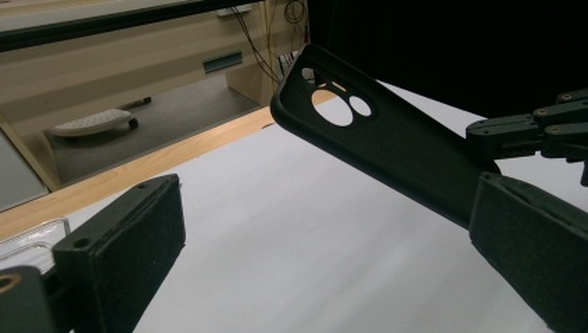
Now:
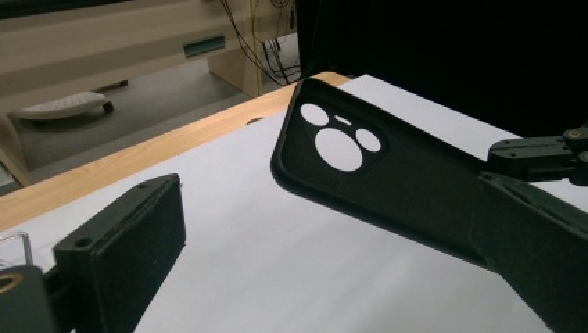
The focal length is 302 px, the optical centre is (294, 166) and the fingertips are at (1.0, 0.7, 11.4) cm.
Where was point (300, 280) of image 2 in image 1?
[306, 268]
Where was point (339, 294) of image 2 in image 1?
[342, 279]
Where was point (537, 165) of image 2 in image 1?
[508, 140]
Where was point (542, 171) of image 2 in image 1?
[514, 145]
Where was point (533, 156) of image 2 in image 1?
[504, 132]
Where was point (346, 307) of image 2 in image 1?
[348, 290]
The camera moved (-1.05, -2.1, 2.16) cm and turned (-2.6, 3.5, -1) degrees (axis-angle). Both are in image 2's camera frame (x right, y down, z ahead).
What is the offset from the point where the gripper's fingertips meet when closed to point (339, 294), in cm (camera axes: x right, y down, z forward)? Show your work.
Same point in image 1: (342, 279)
Lens distortion: small
Corrected for the turn = (342, 279) rotated by (2.6, -3.5, 1) degrees = (321, 263)
Parallax in y = 263 - 294 = -31 px
Pixels from centre = 263 - 166 = 97 px
Depth = (focal length · move down - pixels from centre · move ahead) / parallax = (302 · (-2.1) - 97 · 2.16) / (-31) = (-634.2 - 209.52) / (-31) = -843.72 / (-31) = 27.2 cm
Right of the camera = (x - centre x) · depth / focal length = (339 - 294) · 27.2 / 302 = 4.1 cm
Down from the camera = (y - centre y) · depth / focal length = (294 - 166) · 27.2 / 302 = 11.5 cm
From the fingertips = (right, down, depth) - fingertips = (4.1, 11.5, 27.2) - (1.0, 0.7, 11.4) = (3.1, 10.8, 15.8) cm
If I closed now, would that point be between the fingertips? no
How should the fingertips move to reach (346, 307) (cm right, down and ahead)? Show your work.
Same point in image 1: (348, 290)
Lens distortion: small
Corrected for the turn = (348, 290) rotated by (2.6, -3.5, 1) degrees = (326, 274)
Parallax in y = 274 - 307 = -33 px
Pixels from centre = 274 - 166 = 108 px
Depth = (focal length · move down - pixels from centre · move ahead) / parallax = (302 · (-2.1) - 108 · 2.16) / (-33) = (-634.2 - 233.28) / (-33) = -867.48 / (-33) = 26.3 cm
Right of the camera = (x - centre x) · depth / focal length = (346 - 294) · 26.3 / 302 = 4.5 cm
Down from the camera = (y - centre y) · depth / focal length = (307 - 166) · 26.3 / 302 = 12.3 cm
From the fingertips = (right, down, depth) - fingertips = (4.5, 12.3, 26.3) - (1.0, 0.7, 11.4) = (3.5, 11.6, 14.9) cm
If I closed now, would that point be between the fingertips? no
